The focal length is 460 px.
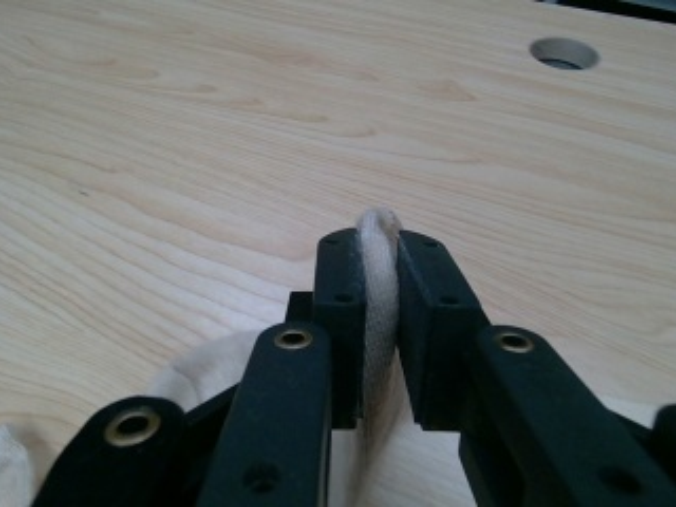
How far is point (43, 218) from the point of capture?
0.237m

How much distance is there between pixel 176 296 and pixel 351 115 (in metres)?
0.160

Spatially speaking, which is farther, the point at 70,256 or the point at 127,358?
the point at 70,256

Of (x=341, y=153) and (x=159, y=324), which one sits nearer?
(x=159, y=324)

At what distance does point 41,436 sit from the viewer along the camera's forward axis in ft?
0.544

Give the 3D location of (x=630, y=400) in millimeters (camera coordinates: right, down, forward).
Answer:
(111, 56, 173)

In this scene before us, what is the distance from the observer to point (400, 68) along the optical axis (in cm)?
32.8

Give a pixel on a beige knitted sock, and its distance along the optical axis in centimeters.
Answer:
[379,307], 9.3 centimeters

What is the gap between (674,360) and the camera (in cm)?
18.3

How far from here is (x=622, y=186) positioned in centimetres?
24.9

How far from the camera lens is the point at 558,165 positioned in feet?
0.852

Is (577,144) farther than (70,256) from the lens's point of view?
Yes

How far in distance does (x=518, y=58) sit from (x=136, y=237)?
291mm

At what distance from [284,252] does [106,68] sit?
0.227 metres

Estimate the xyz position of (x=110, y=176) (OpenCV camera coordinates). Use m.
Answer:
(-0.127, -0.043, 0.257)

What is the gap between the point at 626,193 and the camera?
245 millimetres

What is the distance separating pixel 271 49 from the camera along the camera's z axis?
34.6 centimetres

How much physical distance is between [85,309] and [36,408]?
0.044 m
